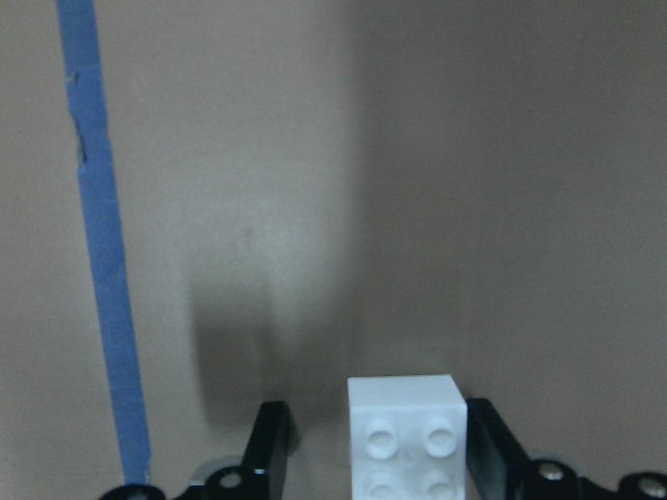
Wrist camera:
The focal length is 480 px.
**Estimate the distance that separates the point at (437, 447) and the white block at (405, 432). In millimetres, please.**
9 mm

**So is the point at (613, 46) further from the camera than 100 mm, would you say?**
yes

**For this image, determine the depth of the white block at (405, 432). In millimetres, please.**
135 mm

**How much is the distance from the point at (413, 423) to the point at (613, 46) in millimetres?**
118 mm

**Between the point at (126, 450) and the point at (103, 335), what's the distance in millimetres?**
39 mm

**Can you estimate how far the point at (74, 266) is from the point at (6, 58) in millimetres?**
59 mm

**What's the depth of the point at (126, 450) in this frame in millimetres?**
154 mm

**For this image, determine the depth of the point at (74, 266). In millimetres, please.**
142 mm

